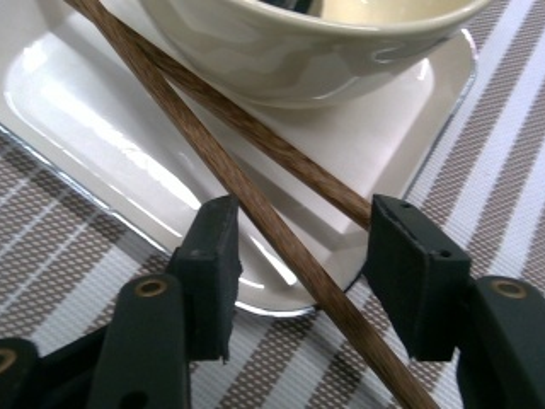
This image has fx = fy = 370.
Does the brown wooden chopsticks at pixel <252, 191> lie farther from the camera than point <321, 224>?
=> no
